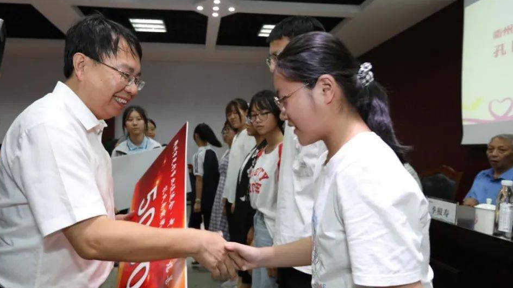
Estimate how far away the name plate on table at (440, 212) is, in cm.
205.7
